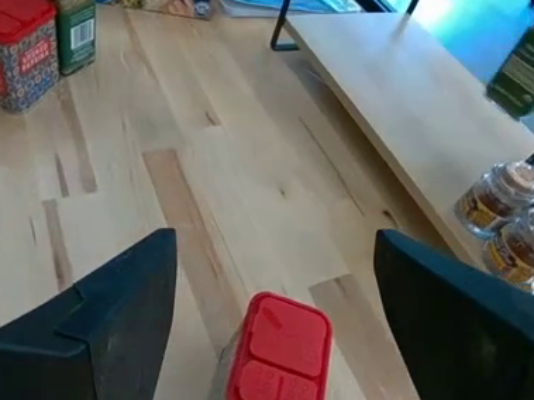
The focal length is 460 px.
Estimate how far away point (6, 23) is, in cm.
35.0
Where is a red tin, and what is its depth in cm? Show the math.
Location: (279, 354)
Edge pixels: (234, 353), (328, 365)
Span in pixels = sqrt((328 - 234)^2 + (365 - 353)^2) = 95 px
Actual span ≈ 4.9 cm
Depth = focal length * actual span / span in pixels = 460 * 4.9 / 95 = 23.7 cm
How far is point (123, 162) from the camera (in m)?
0.39
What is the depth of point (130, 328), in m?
0.07
